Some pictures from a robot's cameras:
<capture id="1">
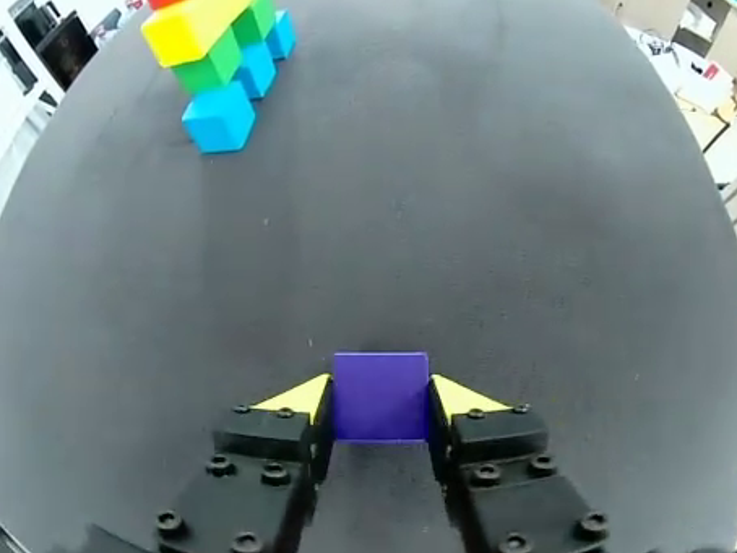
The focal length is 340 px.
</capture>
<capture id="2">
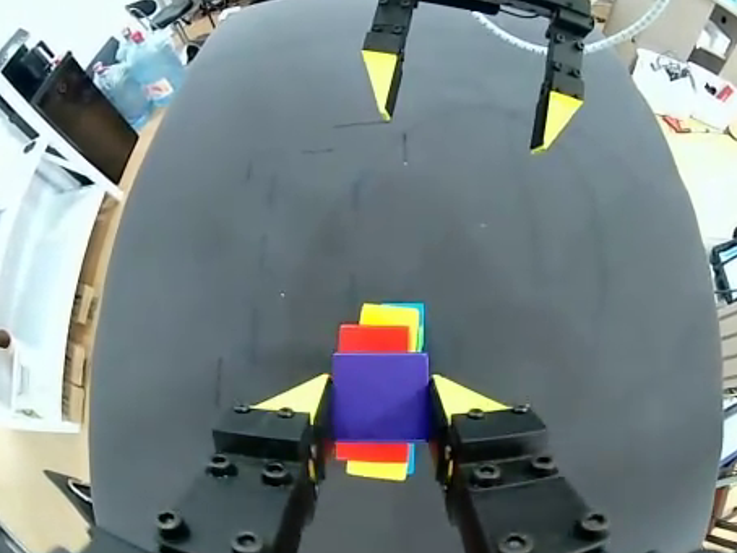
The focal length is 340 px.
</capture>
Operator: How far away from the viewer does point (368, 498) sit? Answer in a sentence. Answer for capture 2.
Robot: That's 0.226 meters.
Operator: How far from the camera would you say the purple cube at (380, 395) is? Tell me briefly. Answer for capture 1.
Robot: About 0.105 meters.
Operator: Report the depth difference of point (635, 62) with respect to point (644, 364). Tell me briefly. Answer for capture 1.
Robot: Just about 0.072 meters.
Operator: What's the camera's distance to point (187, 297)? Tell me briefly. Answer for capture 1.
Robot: 0.155 meters or so.
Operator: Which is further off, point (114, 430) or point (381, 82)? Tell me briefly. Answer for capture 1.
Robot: Point (381, 82).
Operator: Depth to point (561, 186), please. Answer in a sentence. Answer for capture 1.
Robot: Its depth is about 0.157 meters.
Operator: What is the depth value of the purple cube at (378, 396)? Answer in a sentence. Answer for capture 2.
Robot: The camera is 0.105 meters from the purple cube at (378, 396).
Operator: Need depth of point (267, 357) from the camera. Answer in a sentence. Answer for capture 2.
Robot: The depth is 0.271 meters.
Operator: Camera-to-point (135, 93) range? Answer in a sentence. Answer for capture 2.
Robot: I'd say 1.349 meters.
